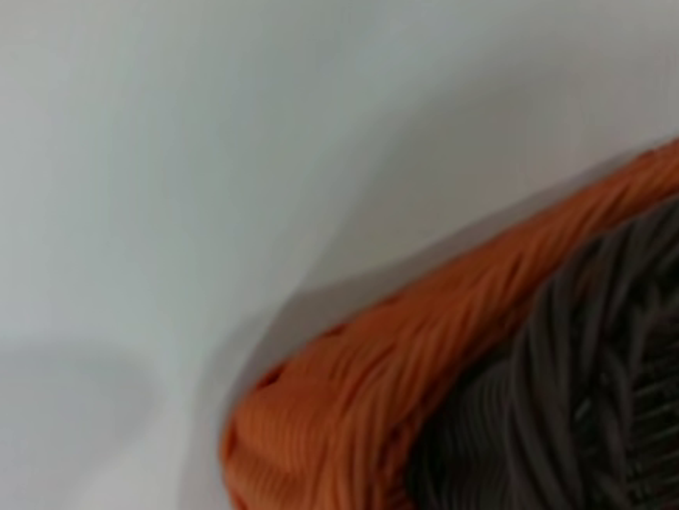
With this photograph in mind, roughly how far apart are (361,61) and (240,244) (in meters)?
0.068

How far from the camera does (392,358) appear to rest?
0.670 feet

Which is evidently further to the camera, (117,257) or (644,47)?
(644,47)

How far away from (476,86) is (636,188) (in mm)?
84

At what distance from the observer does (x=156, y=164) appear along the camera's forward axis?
0.252m

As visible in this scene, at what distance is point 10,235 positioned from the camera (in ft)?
0.758

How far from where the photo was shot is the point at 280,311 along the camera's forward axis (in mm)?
284

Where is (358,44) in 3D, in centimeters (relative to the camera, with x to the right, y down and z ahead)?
(0.6, -6.3, 28.7)

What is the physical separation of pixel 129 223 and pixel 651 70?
23.0 cm

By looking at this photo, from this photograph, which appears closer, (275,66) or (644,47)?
(275,66)

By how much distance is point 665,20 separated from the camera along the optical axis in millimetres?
378

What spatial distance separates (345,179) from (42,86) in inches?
3.78

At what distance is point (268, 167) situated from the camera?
0.274 m

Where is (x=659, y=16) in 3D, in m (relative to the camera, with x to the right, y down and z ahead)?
(0.126, -0.094, 0.376)

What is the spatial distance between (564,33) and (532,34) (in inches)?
0.69

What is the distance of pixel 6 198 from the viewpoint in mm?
230

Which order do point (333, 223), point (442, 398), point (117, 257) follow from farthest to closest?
point (333, 223)
point (117, 257)
point (442, 398)

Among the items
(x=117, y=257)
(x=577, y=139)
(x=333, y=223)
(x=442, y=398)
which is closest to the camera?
(x=442, y=398)

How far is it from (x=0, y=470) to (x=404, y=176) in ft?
0.489

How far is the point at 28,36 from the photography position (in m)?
0.228

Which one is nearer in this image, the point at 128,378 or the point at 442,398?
the point at 442,398

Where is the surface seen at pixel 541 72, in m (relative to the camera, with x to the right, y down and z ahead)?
(0.072, -0.065, 0.339)

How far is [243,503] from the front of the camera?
262mm
